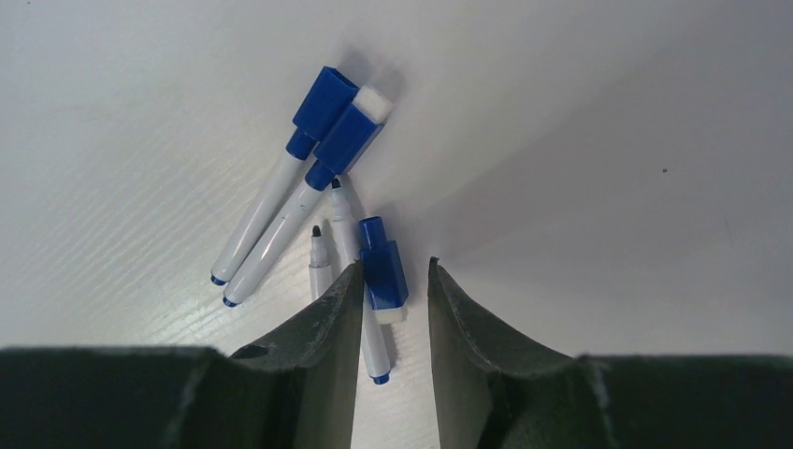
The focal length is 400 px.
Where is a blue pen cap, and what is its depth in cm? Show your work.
Position in the image: (383, 275)
Opposite edges: (370, 218), (392, 308)
Apparent size = √((392 − 370)² + (308 − 218)²) = 93 px
Actual size ≈ 3.6 cm
Depth = focal length × actual size / apparent size = 400 × 3.6 / 93 = 15.5 cm
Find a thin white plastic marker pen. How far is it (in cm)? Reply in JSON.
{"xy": [331, 94], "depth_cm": 13.8}
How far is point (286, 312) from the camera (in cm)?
17.8
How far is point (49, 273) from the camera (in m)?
0.208
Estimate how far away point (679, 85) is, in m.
0.122
